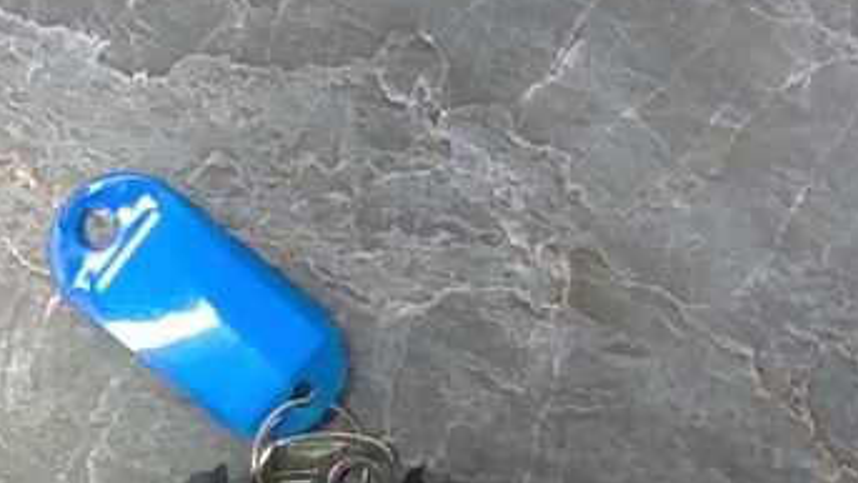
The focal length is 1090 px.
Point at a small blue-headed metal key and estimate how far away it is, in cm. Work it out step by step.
Position in the image: (156, 274)
Edges: (66, 200), (325, 409)
Span in pixels = √((325 - 66)² + (409 - 200)²) = 333 px
True span ≈ 4.9 cm
Distance = focal length × true span / span in pixels = 1090 × 4.9 / 333 = 16.0 cm
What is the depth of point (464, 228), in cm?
15.7
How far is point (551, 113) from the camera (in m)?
0.157
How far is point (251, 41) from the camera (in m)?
0.160
